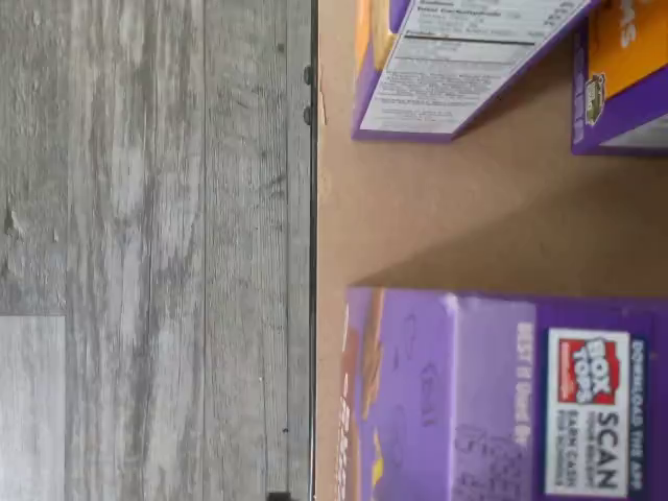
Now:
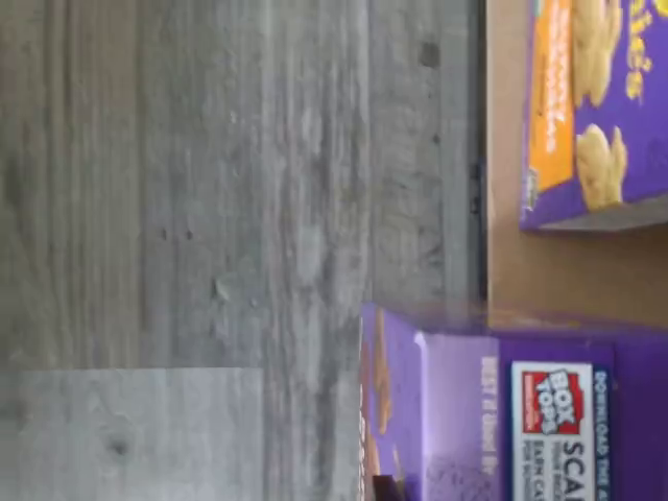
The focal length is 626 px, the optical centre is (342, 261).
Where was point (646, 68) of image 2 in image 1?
out of view
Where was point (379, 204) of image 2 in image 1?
[212, 123]
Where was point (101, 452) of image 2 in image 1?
out of view
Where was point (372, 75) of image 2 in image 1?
out of view
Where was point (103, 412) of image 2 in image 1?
out of view
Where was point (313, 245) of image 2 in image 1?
[132, 170]
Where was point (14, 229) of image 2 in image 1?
out of view
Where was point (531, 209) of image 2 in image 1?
[354, 105]
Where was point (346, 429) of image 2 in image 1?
[167, 388]
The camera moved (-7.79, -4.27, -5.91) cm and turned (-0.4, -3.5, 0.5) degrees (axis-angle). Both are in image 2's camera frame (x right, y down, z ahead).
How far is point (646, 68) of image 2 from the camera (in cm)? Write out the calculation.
In image 1: out of view, so can't triangulate
Depth ≈ 20.9 cm
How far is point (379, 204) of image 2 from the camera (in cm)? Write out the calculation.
In image 1: (212, 123)
Lens distortion: small
Corrected for the turn = (212, 123) rotated by (0.4, 3.5, -0.5) degrees = (250, 121)
Parallax in x = 250 − 379 = -129 px
Pixels from centre = 250 − 342 = -92 px
Depth = (focal length × move right − pixels from centre × move ahead) / parallax = (626 × (-7.79) − (-92) × (-5.91)) / (-129) = (-4876.54 − 543.72) / (-129) = -5420.26 / (-129) = 42.0 cm
